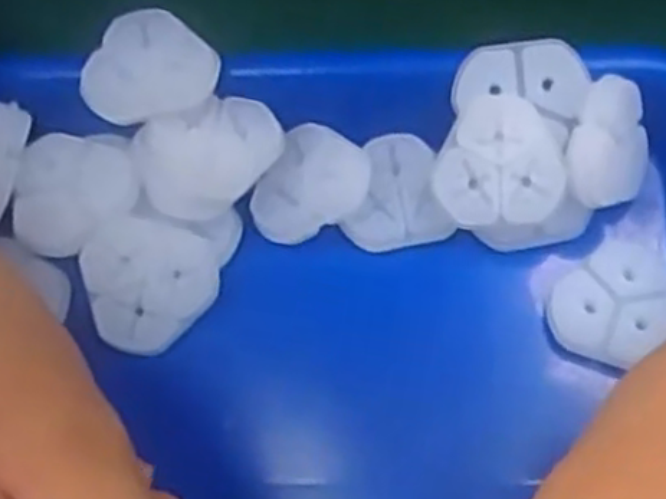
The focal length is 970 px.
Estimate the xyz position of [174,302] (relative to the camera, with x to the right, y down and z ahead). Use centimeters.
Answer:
(-4.4, 1.5, 27.9)

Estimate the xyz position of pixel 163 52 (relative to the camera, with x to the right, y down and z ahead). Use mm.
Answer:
(-48, -56, 288)

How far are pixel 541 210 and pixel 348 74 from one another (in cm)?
7.7

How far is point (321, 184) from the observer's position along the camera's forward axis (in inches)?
11.08

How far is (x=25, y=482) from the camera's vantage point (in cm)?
17.6

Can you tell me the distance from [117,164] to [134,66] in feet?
0.10

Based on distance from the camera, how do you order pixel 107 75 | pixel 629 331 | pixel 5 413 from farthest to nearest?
pixel 107 75 → pixel 629 331 → pixel 5 413

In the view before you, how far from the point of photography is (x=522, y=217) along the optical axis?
26.8 centimetres

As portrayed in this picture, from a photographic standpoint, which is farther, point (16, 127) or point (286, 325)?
point (286, 325)

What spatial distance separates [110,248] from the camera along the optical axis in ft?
0.92

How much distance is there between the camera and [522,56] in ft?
0.89

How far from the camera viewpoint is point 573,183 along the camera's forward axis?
0.26 metres

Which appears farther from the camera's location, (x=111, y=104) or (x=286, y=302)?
(x=286, y=302)

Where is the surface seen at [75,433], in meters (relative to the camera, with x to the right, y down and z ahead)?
(-0.047, 0.034, 0.185)

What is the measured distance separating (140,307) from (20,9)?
0.12 metres

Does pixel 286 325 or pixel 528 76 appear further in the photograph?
pixel 286 325

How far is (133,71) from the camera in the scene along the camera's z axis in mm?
286

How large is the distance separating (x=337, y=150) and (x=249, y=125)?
26 mm

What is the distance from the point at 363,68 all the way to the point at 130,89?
0.227 ft

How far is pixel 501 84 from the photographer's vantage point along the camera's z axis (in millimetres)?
272

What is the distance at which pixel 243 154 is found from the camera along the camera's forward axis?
0.28 m

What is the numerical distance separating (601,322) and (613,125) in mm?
55

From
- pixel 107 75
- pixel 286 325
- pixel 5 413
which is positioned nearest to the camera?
pixel 5 413
